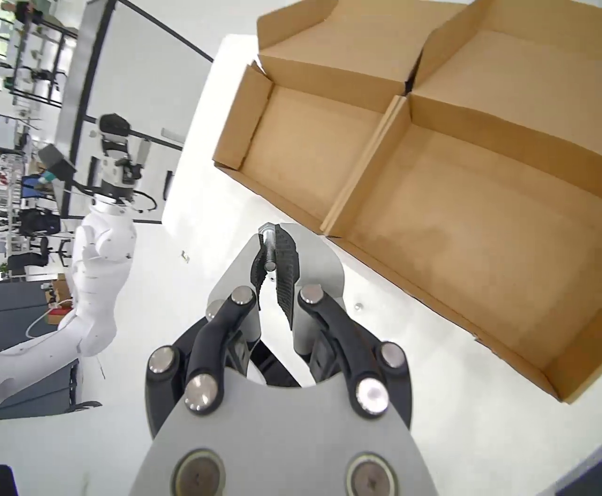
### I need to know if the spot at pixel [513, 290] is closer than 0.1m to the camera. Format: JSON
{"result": false}

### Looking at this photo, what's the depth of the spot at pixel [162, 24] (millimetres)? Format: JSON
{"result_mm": 684}

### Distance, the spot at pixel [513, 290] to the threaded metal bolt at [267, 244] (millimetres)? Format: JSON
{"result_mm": 322}

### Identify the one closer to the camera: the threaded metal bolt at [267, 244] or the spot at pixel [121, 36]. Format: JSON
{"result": "threaded metal bolt at [267, 244]"}

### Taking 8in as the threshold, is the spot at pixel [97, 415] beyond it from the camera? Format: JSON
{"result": true}

